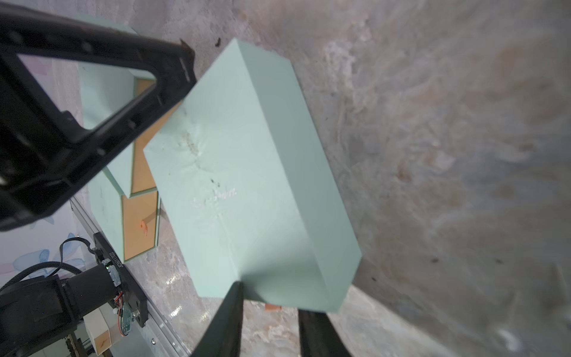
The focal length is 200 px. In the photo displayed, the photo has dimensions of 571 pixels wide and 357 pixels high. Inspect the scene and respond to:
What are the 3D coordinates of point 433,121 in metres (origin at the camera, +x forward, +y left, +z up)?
(0.069, -0.055, 0.018)

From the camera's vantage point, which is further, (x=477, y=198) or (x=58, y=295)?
(x=58, y=295)

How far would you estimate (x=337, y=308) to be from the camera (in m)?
0.067

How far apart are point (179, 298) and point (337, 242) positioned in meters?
0.230

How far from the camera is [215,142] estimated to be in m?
0.083

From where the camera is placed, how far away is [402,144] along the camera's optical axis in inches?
2.96

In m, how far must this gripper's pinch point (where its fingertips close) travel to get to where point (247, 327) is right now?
0.094

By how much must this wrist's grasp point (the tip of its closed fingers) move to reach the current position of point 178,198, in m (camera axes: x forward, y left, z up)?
(0.017, 0.053, 0.040)

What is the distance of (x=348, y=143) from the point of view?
0.284ft

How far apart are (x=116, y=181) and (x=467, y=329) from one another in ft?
0.781

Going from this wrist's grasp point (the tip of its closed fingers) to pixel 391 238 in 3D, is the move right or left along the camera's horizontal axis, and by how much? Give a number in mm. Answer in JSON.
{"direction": "right", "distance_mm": 50}

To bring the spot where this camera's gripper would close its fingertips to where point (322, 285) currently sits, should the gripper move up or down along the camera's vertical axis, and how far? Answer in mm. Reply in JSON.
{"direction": "up", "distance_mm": 17}

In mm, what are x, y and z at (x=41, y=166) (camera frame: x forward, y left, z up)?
(72, 84, 4)

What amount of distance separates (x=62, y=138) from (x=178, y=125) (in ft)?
0.150

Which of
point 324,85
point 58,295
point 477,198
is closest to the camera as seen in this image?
point 477,198

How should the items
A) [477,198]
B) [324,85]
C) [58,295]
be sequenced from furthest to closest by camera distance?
1. [58,295]
2. [324,85]
3. [477,198]

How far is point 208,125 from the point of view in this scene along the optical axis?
0.083 m

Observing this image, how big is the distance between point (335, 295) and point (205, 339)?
1.72 inches

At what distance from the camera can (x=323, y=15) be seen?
0.266ft

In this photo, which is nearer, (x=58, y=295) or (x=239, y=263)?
(x=239, y=263)

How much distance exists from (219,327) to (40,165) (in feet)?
0.274

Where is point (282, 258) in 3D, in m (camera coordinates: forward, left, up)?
(0.074, -0.003, -0.028)

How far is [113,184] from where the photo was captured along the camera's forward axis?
6.80 inches

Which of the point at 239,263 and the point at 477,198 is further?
the point at 239,263

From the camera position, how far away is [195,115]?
0.087 metres

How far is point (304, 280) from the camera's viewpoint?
7.0cm
